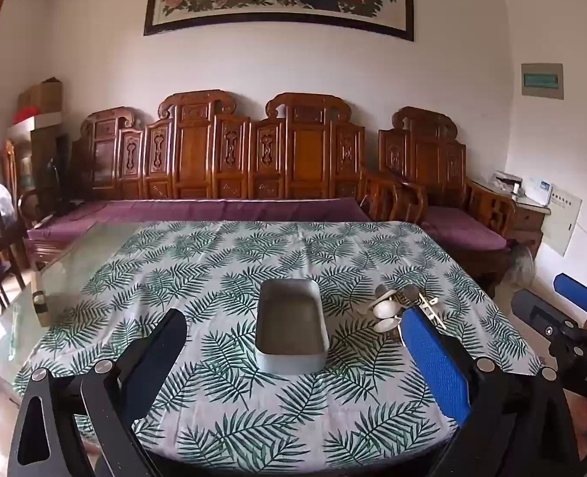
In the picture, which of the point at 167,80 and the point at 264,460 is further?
the point at 167,80

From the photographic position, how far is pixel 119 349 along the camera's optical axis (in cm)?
40.0

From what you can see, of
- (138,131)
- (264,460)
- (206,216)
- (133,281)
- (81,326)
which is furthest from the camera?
(138,131)

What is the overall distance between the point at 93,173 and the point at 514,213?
271.1cm

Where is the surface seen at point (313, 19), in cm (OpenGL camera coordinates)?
(12.5, 135.3, -122.7)

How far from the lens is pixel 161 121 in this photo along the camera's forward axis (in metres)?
1.431

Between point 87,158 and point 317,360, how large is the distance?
2011 millimetres

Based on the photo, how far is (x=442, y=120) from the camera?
1488mm

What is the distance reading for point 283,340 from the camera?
0.474 metres

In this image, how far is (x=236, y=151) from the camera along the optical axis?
1508mm

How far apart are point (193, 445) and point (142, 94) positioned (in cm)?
187.5

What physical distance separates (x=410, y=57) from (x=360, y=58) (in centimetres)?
36.4

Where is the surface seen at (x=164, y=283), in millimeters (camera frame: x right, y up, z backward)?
(-323, -114, -604)

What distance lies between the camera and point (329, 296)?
0.603m

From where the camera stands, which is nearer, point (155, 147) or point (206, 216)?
point (206, 216)

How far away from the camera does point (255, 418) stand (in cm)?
32.5

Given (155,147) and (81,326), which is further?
(155,147)

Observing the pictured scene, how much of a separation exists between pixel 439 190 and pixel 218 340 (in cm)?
169.7

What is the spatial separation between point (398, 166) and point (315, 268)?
1.196m

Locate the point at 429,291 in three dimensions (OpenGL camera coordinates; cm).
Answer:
(35.4, -13.9, -61.7)

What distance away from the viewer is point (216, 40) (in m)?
1.275

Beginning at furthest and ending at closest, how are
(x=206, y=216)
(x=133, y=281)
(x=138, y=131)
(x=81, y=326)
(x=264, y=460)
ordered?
(x=138, y=131) → (x=206, y=216) → (x=133, y=281) → (x=81, y=326) → (x=264, y=460)

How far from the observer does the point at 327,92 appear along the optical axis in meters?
1.459
